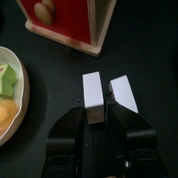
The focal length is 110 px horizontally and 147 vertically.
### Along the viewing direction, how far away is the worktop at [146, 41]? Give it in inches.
From the viewpoint of this photo, the worktop at [146, 41] is 7.4in away.

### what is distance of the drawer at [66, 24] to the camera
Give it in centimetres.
Seen from the camera, the drawer at [66, 24] lies at a depth of 17.6cm.

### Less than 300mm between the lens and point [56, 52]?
yep

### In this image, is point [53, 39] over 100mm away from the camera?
yep

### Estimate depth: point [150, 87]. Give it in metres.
Measured from the camera, point [150, 87] is 0.167m away.

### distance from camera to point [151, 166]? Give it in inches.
Point [151, 166] is at a depth of 2.5in.

